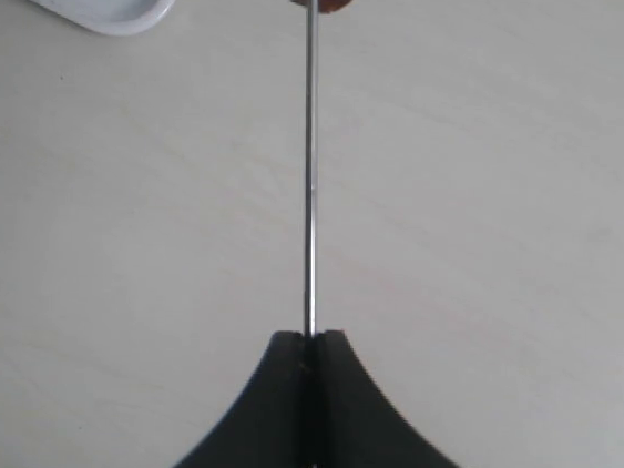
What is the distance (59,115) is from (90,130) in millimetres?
18

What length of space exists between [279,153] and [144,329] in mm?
114

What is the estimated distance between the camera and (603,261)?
0.282m

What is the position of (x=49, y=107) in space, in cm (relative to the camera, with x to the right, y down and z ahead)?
(-13.8, -6.7, 28.5)

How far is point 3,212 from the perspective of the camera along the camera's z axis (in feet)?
0.927

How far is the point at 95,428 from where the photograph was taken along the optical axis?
27.7cm

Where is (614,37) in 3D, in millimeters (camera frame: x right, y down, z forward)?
(158, -103, 287)

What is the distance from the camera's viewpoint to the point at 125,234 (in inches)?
11.10

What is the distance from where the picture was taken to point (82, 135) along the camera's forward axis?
0.284 m

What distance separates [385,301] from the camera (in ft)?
0.918

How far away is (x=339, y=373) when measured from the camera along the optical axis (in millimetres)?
96

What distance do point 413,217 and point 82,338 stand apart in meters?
0.180

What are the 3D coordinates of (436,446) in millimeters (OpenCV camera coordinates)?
(61, 105, 277)

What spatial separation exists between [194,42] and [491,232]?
0.602ft

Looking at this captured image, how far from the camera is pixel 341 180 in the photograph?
28.2 centimetres

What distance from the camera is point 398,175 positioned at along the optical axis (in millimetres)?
283

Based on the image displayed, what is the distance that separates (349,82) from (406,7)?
50 mm
